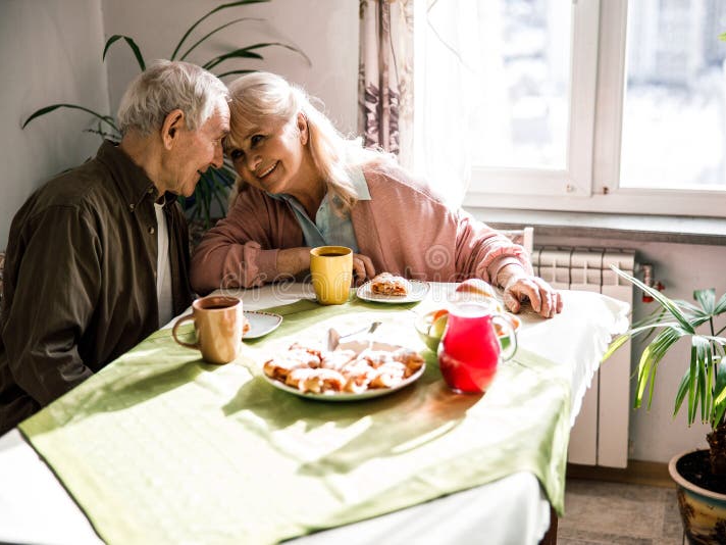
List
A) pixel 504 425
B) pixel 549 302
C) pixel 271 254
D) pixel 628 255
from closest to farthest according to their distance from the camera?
1. pixel 504 425
2. pixel 549 302
3. pixel 271 254
4. pixel 628 255

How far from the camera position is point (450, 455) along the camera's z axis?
112 centimetres

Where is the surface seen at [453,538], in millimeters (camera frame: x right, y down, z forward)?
(107, 314, 976)

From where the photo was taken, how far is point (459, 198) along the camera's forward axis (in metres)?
2.64

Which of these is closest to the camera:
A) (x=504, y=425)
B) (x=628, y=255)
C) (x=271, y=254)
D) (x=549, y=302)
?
(x=504, y=425)

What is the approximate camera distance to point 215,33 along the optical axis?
9.31 feet

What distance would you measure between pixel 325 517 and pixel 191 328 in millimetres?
759

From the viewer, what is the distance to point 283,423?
1.23m

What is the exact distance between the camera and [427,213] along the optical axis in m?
2.12

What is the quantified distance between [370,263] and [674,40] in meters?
1.34

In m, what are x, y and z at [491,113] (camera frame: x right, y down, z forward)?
(0.44, -0.55, 2.84)

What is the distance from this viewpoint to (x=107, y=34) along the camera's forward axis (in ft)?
9.57

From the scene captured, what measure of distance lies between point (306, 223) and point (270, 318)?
54cm

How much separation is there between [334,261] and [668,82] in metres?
1.50

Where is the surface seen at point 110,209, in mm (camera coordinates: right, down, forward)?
(-563, -140, 1856)

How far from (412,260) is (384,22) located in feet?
2.72

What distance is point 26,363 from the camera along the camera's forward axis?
1654mm

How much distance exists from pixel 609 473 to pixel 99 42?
7.59 feet

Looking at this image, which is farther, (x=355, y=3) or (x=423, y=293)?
(x=355, y=3)

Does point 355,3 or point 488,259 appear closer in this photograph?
point 488,259

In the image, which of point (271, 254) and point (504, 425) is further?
point (271, 254)

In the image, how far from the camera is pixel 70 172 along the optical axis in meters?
1.86

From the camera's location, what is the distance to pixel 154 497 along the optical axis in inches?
41.0
